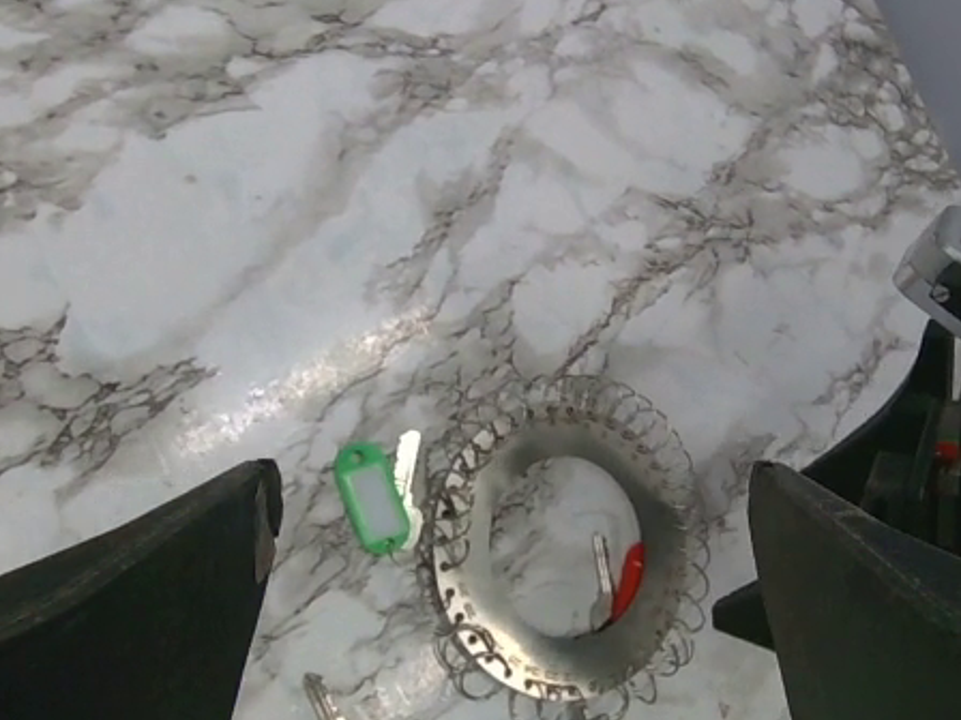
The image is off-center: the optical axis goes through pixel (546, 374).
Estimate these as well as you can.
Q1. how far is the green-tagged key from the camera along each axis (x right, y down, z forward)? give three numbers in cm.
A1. [-7.2, 5.7, 35.8]

